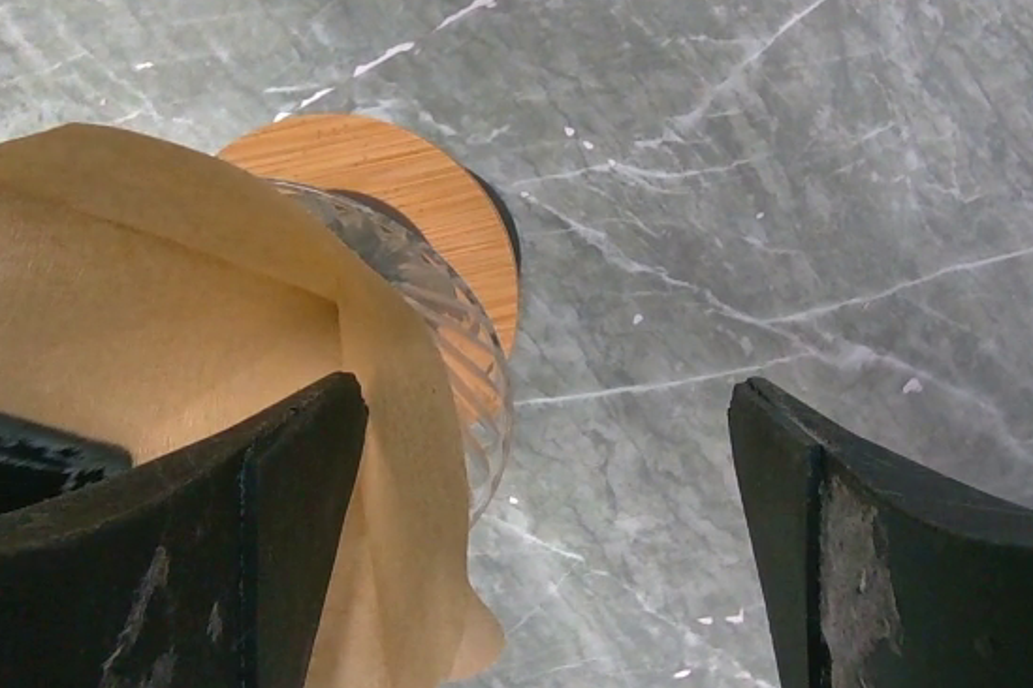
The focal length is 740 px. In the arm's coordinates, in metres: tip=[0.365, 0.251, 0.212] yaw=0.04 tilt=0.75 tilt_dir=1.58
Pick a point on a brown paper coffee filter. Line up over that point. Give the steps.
Brown paper coffee filter: at (149, 297)
Where the gripper would land: (556, 278)
Error right in the image ~ -0.073 m
Error up in the image ~ 0.019 m (measured in the arm's xy plane; from this camera angle, the point appears below the landing spot)
Image right, in the arm's axes = (cos(yaw), sin(yaw)) = (cos(0.04), sin(0.04)) = (0.999, 0.040)
Image up, in the arm's axes = (-sin(yaw), cos(yaw)) = (-0.040, 0.999)
Move = error right * image right + error up * image up = -0.073 * (0.999, 0.040) + 0.019 * (-0.040, 0.999) = (-0.074, 0.016) m
Goal = tip + move = (0.365, 0.251) + (-0.074, 0.016) = (0.291, 0.267) m
Length of the move = sqrt((-0.074)**2 + 0.016**2) = 0.076 m
Lined up to begin with (within 0.02 m)? 0.076 >= 0.02, so no
